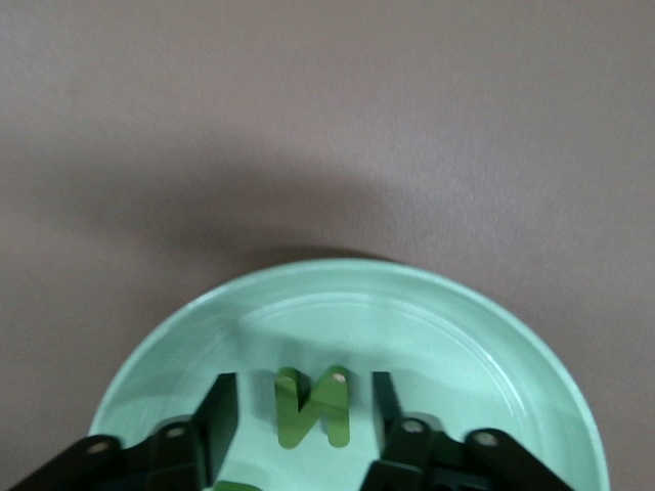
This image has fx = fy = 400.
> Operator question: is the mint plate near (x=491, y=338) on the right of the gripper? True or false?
true
